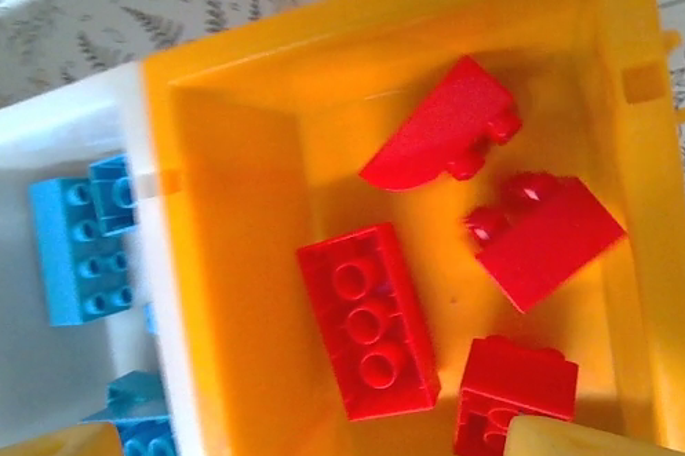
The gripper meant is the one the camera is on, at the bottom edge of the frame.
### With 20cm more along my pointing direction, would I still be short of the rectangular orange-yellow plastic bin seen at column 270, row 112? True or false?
false

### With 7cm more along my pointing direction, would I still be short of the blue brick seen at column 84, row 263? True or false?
true

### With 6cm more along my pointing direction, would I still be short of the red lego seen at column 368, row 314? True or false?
true

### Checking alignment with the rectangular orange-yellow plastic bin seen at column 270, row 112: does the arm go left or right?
left

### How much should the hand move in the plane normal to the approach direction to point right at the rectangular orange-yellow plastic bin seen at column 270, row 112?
1.3cm to the left, then 3.3cm up

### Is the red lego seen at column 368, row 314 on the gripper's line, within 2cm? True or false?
false

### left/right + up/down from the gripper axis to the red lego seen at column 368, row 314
2.1cm to the right, then 3.1cm down

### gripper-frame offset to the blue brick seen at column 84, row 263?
9.6cm to the left, then 3.5cm down, then 13.6cm forward

